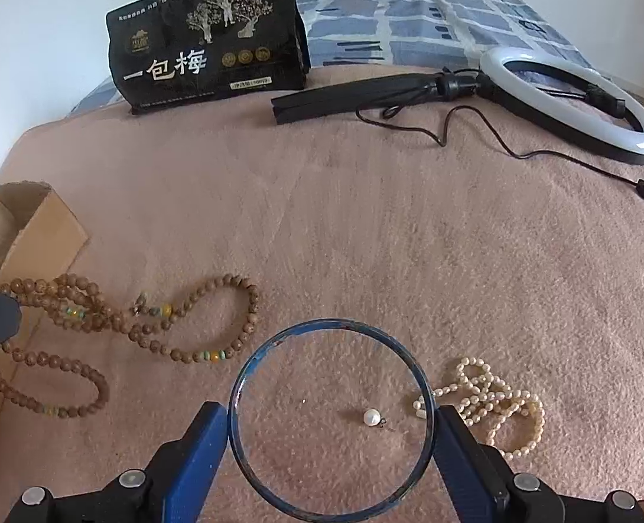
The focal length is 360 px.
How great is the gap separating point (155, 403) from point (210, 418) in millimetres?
110

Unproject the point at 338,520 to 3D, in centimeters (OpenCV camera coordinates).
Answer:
(0.5, 8.1, 9.4)

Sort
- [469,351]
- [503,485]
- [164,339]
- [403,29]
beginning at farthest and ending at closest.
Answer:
[403,29]
[164,339]
[469,351]
[503,485]

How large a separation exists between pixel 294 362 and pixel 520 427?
0.417ft

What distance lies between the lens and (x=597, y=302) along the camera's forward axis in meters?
0.188

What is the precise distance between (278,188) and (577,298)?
0.229 meters

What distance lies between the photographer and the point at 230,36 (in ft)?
1.107

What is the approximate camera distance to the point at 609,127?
26.0 centimetres

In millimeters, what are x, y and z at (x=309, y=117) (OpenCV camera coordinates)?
(-12, -140, 333)

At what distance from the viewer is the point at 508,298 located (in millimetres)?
198

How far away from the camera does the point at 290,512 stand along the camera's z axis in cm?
9.6

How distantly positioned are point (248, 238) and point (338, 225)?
0.063 meters

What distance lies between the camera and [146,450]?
0.165 meters

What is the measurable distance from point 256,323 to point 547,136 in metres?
0.321

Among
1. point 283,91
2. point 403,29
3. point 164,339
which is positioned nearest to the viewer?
point 164,339

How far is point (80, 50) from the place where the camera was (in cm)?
55.6

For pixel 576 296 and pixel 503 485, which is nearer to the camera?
pixel 503 485

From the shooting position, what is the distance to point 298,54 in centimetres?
34.4

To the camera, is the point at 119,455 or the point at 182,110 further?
the point at 182,110

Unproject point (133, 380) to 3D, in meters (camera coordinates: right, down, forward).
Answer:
(-0.117, 0.070, 0.193)

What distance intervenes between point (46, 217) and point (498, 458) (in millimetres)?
319

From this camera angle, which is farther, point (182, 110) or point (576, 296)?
point (182, 110)

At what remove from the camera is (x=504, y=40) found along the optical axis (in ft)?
1.691
